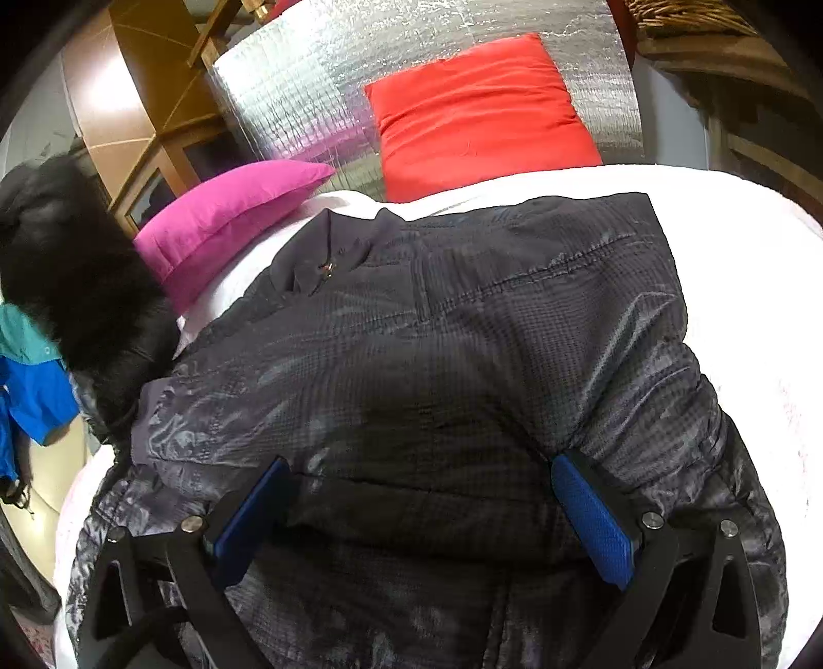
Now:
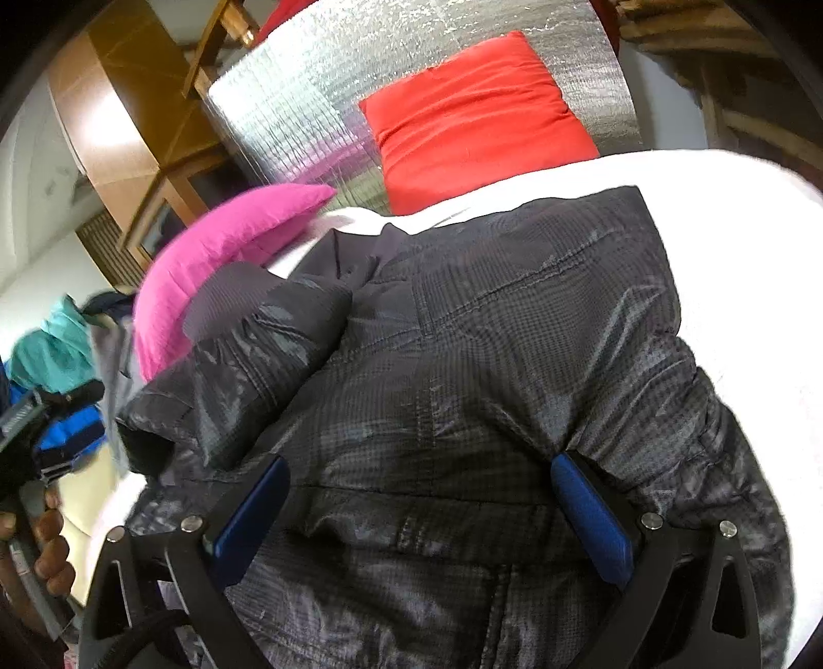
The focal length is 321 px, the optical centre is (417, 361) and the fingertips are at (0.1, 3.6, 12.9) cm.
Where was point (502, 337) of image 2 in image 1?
[507, 331]
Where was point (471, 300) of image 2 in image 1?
[474, 290]
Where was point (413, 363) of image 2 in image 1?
[411, 348]
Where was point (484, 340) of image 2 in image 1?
[487, 332]
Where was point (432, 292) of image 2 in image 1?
[433, 278]
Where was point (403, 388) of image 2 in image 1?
[401, 374]
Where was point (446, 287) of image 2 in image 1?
[448, 275]
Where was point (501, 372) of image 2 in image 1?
[506, 366]
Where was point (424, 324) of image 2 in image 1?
[421, 309]
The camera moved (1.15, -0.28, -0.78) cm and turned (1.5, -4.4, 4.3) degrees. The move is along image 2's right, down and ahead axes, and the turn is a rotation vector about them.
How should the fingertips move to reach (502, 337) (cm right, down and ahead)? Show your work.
Match in image 1: (507, 331)
Lens distortion: small
Corrected for the turn = (507, 331) rotated by (-1.5, 4.4, -4.3) degrees = (532, 331)
Disparity in x = 532 - 502 = 30 px
Pixels from centre = 532 - 417 = 115 px
Depth = (focal length · move right - pixels from centre · move ahead) / disparity = (321 · 1.15 - 115 · (-0.78)) / 30 = (369.15 - (-89.7)) / 30 = 458.85 / 30 = 15.3 cm
Right of the camera ≈ 4.2 cm
Down from the camera ≈ -1.1 cm
From the fingertips = (right, down, depth) - fingertips = (4.2, -1.1, 15.3) - (0.1, 3.6, 12.9) = (4.1, -4.7, 2.4) cm
Would closing now pinch that exact spot? no
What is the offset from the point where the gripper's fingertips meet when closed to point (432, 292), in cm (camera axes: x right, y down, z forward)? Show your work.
Match in image 1: (433, 278)
Lens distortion: small
Corrected for the turn = (433, 278) rotated by (-1.5, 4.4, -4.3) degrees = (452, 285)
Disparity in x = 452 - 432 = 20 px
Pixels from centre = 452 - 417 = 35 px
Depth = (focal length · move right - pixels from centre · move ahead) / disparity = (321 · 1.15 - 35 · (-0.78)) / 20 = (369.15 - (-27.3)) / 20 = 396.45 / 20 = 19.8 cm
Right of the camera = (x - centre x) · depth / focal length = (432 - 417) · 19.8 / 321 = 0.9 cm
Down from the camera = (y - centre y) · depth / focal length = (292 - 361) · 19.8 / 321 = -4.3 cm
From the fingertips = (right, down, depth) - fingertips = (0.9, -4.3, 19.8) - (0.1, 3.6, 12.9) = (0.8, -7.9, 6.9) cm
Would closing now pinch that exact spot? no
